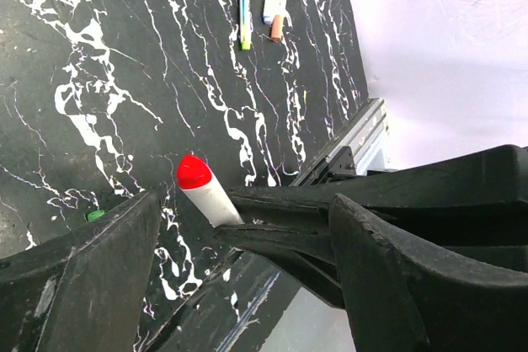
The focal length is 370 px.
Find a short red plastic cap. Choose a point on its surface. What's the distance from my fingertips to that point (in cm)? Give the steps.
Where the fingertips would meet: at (242, 199), depth ~ 14.9 cm
Short red plastic cap: at (192, 171), depth ~ 13.1 cm
Ahead = object depth - fingertip depth = 13.1 - 14.9 = -1.8 cm
Right of the fingertips ~ -1.8 cm
Down from the fingertips ~ -1.2 cm
Straight-line distance = sqrt(ahead**2 + right**2 + down**2) = sqrt((-1.8)**2 + (-1.8)**2 + (-1.2)**2) = 2.8 cm
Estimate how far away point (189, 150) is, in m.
0.339
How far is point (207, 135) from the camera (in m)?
0.357
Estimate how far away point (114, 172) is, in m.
0.279
